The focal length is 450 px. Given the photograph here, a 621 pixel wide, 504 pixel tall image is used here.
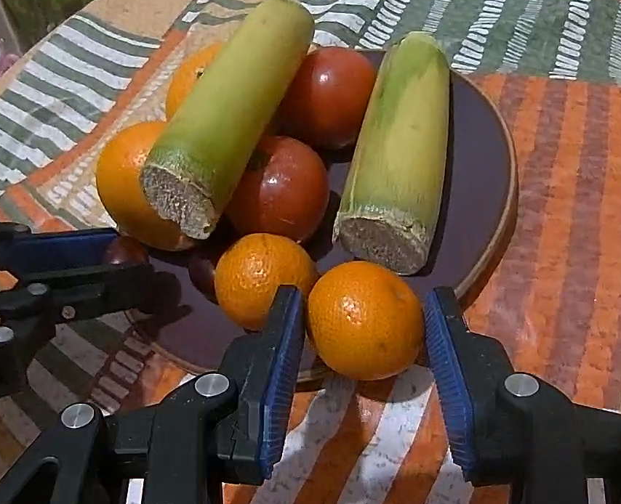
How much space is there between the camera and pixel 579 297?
0.14m

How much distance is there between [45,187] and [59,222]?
69 mm

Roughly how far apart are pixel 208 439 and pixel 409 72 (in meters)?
0.16

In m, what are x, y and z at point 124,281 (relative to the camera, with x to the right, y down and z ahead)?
(-0.068, 0.012, 0.156)

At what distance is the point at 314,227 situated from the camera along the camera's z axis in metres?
0.17

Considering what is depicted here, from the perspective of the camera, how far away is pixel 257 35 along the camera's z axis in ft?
0.55

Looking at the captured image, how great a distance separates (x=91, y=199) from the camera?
0.806ft

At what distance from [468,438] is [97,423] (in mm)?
65

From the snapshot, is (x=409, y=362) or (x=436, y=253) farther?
(x=436, y=253)

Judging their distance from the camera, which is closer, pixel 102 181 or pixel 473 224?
pixel 473 224

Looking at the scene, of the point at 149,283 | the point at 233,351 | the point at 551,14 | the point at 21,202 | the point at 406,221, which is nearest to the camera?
the point at 233,351

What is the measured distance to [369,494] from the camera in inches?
4.81

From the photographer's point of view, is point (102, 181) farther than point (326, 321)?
Yes

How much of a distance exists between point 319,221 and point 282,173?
2.4 cm

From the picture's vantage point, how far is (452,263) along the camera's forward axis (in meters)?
0.15

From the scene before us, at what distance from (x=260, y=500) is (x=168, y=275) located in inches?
4.31

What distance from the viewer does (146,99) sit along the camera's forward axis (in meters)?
0.30

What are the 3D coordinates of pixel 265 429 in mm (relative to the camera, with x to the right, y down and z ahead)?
(-9, 32, 76)

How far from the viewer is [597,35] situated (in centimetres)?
23.4

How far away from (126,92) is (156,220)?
0.687ft

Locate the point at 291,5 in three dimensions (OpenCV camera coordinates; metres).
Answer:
(-0.011, -0.108, 0.177)

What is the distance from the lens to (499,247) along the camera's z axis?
0.517 feet

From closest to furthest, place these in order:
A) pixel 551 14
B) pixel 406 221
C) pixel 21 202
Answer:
pixel 406 221 → pixel 551 14 → pixel 21 202
